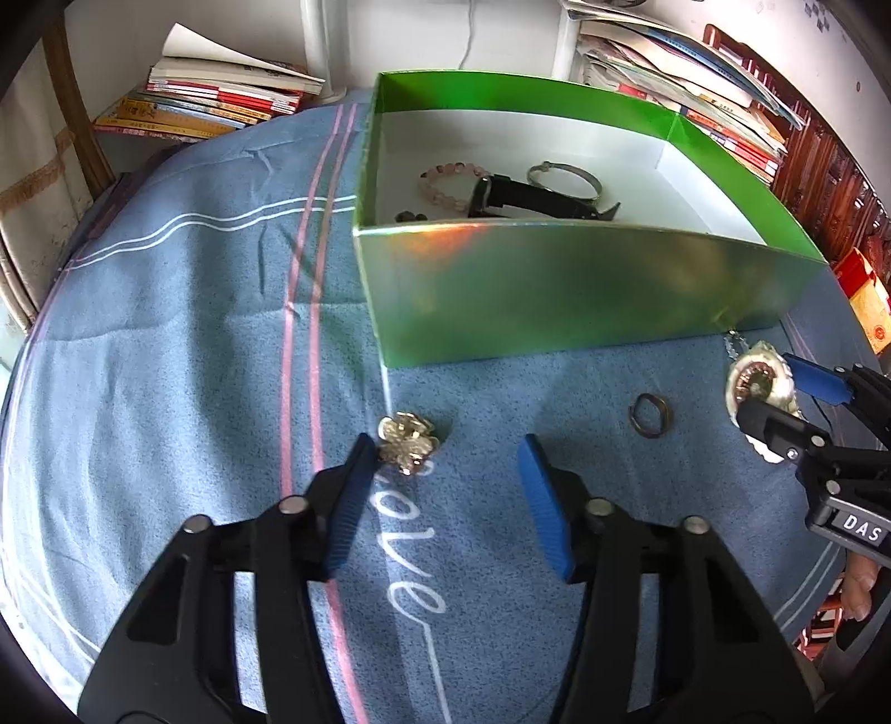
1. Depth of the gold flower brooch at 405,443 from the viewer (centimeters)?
About 12.5 cm.
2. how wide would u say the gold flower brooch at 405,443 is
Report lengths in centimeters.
I'd put it at 2.3 cm.
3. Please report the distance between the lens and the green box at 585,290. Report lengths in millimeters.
About 112 mm from the camera.
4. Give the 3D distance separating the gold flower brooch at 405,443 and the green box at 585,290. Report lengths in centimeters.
Just about 8.6 cm.
